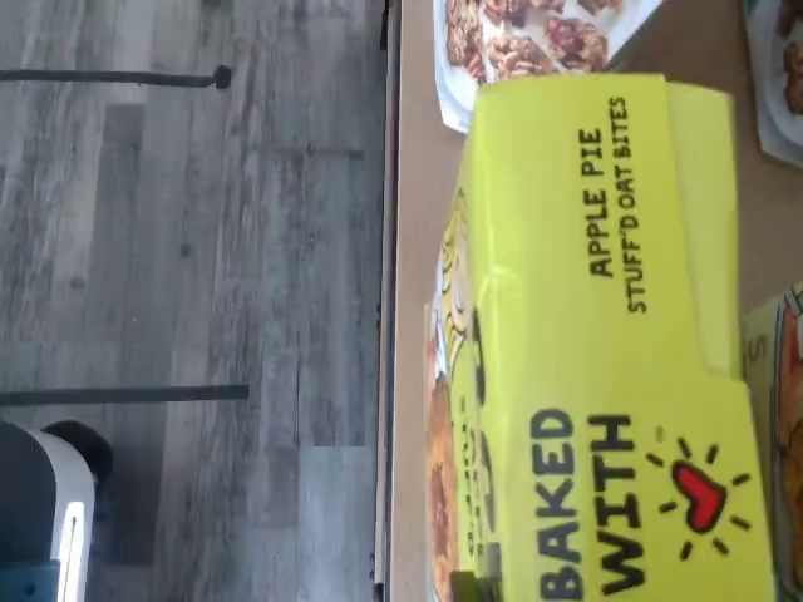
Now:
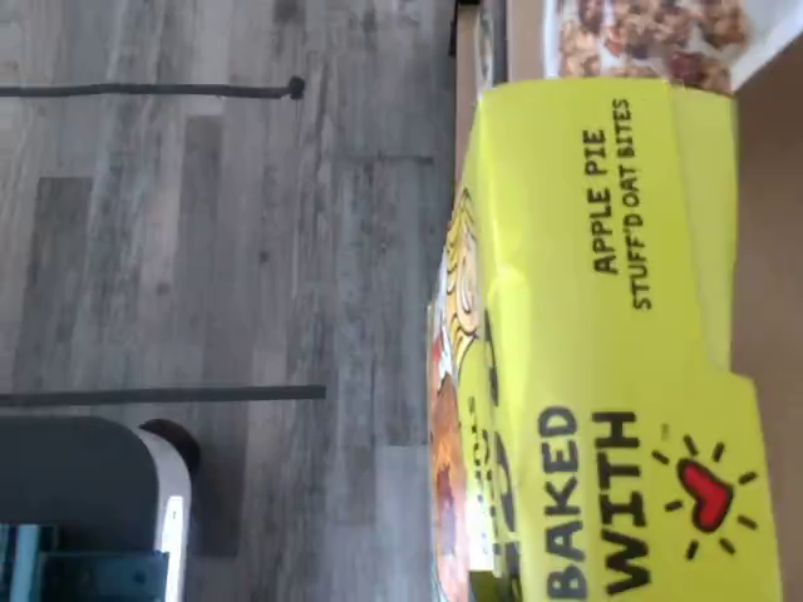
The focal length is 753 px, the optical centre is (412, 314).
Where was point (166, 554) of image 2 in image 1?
[60, 564]
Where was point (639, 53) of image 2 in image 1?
[516, 21]
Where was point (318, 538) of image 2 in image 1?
[238, 543]
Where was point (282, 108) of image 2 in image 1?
[208, 97]
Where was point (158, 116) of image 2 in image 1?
[76, 103]
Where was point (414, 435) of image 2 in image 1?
[340, 435]
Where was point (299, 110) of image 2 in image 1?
[225, 100]
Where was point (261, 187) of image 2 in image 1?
[184, 179]
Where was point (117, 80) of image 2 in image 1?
[33, 66]
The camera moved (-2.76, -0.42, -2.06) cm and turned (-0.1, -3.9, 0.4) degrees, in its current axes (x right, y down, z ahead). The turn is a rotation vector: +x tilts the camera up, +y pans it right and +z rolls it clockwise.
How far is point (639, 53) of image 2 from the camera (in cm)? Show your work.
Match in image 1: (516, 21)
Lens distortion: small
Corrected for the turn = (516, 21) rotated by (0.1, 3.9, -0.4) degrees = (567, 15)
Shift in x = 567 - 639 = -72 px
Pixels from centre = 567 - 412 = 155 px
Depth = (focal length * move right - pixels from centre * move ahead) / shift = (753 * (-2.76) - 155 * (-2.06)) / (-72) = (-2078.28 - (-319.3)) / (-72) = -1758.98 / (-72) = 24.4 cm
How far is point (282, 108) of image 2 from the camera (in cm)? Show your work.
Match in image 1: (208, 97)
Lens distortion: small
Corrected for the turn = (208, 97) rotated by (0.1, 3.9, -0.4) degrees = (261, 100)
Shift in x = 261 - 282 = -21 px
Pixels from centre = 261 - 412 = -151 px
Depth = (focal length * move right - pixels from centre * move ahead) / shift = (753 * (-2.76) - (-151) * (-2.06)) / (-21) = (-2078.28 - 311.06) / (-21) = -2389.34 / (-21) = 113.8 cm
